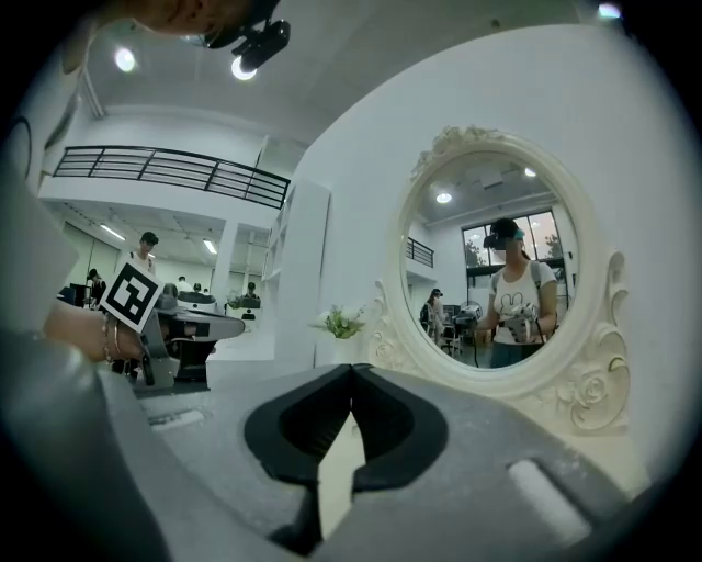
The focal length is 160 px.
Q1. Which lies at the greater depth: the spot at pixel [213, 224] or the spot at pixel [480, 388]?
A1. The spot at pixel [213, 224]

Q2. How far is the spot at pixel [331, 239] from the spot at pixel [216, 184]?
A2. About 3.29 meters

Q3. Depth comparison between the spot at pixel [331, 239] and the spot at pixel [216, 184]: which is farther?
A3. The spot at pixel [216, 184]

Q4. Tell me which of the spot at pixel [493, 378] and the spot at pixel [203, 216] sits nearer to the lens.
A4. The spot at pixel [493, 378]

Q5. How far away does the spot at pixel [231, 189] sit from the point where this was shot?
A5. About 2.59 meters

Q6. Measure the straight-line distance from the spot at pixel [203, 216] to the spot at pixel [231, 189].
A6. About 0.80 meters

